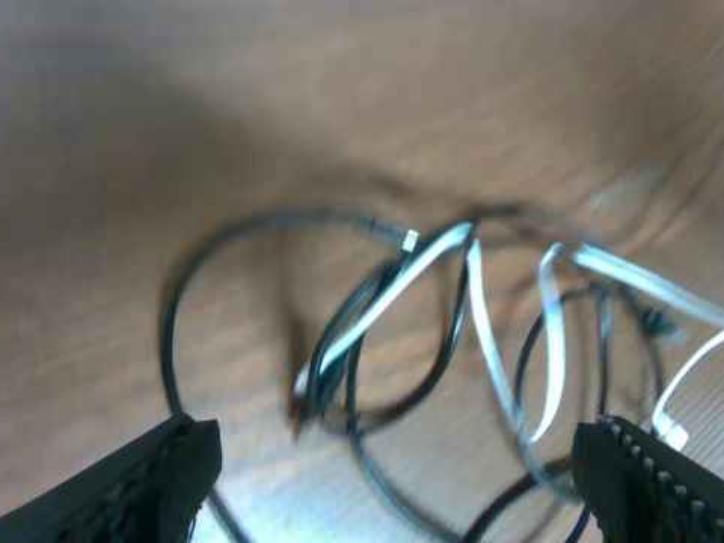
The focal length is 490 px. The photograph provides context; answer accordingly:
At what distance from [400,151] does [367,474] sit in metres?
0.163

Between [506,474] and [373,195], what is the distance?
0.527 feet

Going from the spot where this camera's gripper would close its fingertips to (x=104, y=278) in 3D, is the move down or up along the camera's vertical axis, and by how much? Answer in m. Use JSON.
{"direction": "up", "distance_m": 0.031}

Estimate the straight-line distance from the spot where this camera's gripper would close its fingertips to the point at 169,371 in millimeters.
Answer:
141

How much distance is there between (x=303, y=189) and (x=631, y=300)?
0.217 meters

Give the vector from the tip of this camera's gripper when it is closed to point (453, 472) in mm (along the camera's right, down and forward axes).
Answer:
(39, 66, 145)

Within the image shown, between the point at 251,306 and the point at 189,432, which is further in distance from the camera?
the point at 251,306

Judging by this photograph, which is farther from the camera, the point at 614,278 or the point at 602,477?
the point at 614,278

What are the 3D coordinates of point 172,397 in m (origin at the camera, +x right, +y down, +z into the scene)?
(-0.077, 0.051, 0.206)

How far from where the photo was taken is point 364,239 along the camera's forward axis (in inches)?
9.72

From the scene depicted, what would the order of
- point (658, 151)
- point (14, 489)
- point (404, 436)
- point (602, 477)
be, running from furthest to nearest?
point (658, 151) → point (404, 436) → point (14, 489) → point (602, 477)

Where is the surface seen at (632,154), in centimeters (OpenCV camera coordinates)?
(18.8, -8.1, 32.5)

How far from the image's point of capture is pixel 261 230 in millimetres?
231

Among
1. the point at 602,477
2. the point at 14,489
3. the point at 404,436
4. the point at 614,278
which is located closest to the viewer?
the point at 602,477

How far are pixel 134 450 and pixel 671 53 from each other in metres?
0.443

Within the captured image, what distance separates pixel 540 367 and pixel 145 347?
7.86 inches

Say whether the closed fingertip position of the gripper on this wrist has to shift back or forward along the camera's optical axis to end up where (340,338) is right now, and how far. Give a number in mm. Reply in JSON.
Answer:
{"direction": "forward", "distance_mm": 138}

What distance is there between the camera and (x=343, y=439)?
22.5 cm

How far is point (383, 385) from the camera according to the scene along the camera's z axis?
0.236 metres

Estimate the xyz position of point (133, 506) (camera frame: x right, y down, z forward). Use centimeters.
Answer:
(-3.4, 3.5, 7.5)

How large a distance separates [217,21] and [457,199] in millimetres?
150

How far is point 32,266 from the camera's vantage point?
0.199 metres

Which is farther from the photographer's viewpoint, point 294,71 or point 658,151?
point 658,151

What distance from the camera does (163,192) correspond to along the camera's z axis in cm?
21.9

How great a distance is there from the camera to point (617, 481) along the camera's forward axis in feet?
0.266

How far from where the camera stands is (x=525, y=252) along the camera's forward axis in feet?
0.916

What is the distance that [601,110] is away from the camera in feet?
1.058
